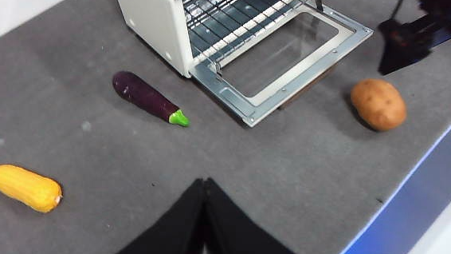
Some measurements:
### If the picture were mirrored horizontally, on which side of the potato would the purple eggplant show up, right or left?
Right

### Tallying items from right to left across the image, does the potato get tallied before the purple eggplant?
Yes

